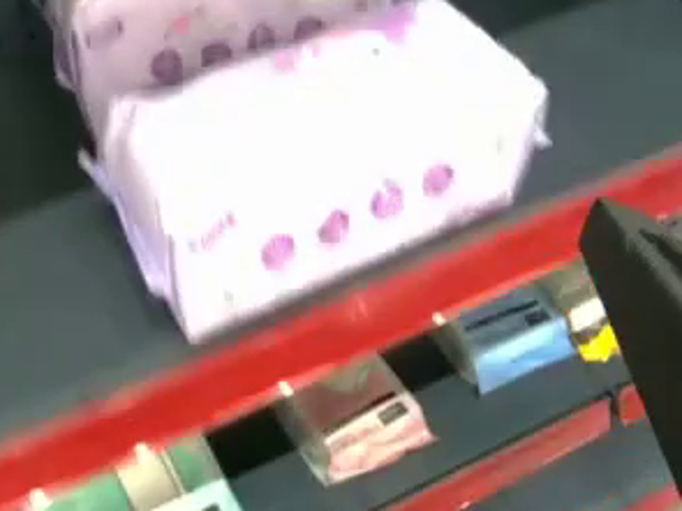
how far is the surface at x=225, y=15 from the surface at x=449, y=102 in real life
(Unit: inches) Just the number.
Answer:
6.2
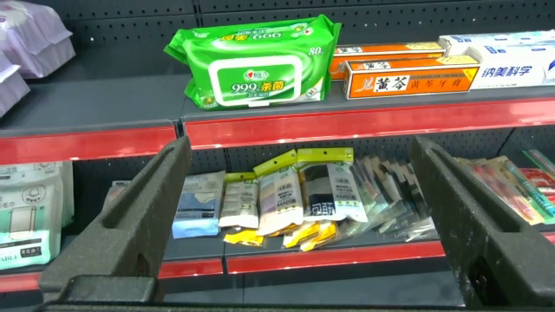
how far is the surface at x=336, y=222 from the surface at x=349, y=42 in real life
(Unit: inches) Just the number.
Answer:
15.7
